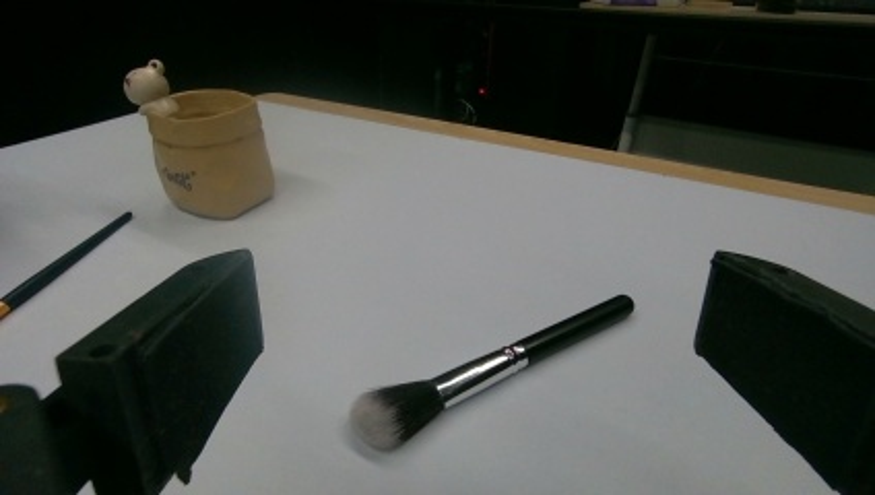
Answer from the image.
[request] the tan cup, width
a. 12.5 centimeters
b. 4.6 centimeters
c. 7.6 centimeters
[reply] c
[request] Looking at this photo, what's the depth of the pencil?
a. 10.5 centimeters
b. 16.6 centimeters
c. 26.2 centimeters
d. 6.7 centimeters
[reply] c
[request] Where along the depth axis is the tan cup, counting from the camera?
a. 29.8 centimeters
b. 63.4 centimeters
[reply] a
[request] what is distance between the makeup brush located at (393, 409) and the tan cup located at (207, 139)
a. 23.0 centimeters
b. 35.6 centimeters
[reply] a
